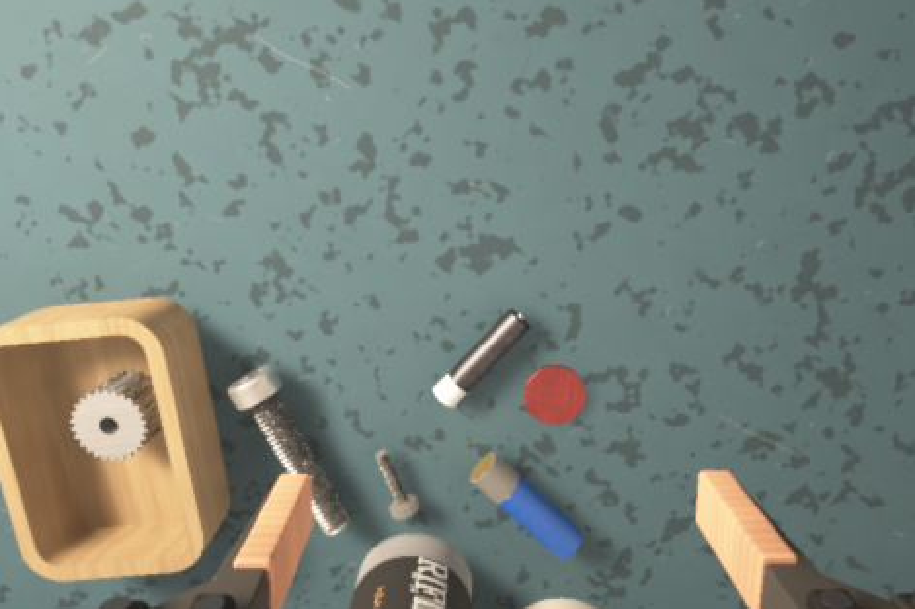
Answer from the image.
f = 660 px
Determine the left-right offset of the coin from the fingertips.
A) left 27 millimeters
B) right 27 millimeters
B)
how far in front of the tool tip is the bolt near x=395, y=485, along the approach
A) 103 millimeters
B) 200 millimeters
A)
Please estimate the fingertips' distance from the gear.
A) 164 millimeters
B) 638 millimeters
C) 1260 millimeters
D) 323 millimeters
A)
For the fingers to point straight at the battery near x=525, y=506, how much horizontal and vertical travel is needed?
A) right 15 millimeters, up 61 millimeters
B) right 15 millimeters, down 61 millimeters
B)
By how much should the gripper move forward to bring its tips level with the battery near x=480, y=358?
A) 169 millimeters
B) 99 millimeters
B)
